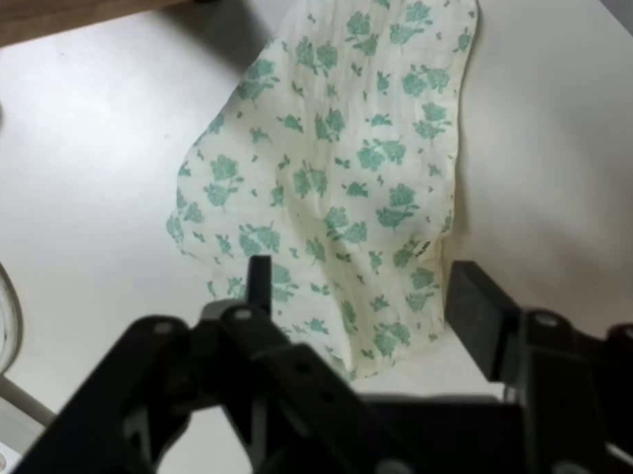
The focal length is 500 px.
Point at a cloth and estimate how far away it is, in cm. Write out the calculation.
Location: (339, 153)
Opposite edges: (185, 158), (455, 187)
Size in pixels = √((455 - 185)² + (187 - 158)²) = 272 px
True size ≈ 16.1 cm
Depth = focal length × true size / size in pixels = 500 × 16.1 / 272 = 29.6 cm
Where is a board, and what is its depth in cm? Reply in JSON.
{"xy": [3, 16], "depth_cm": 14.6}
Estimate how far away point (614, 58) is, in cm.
28.6
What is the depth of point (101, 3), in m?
0.186
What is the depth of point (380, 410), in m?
0.093
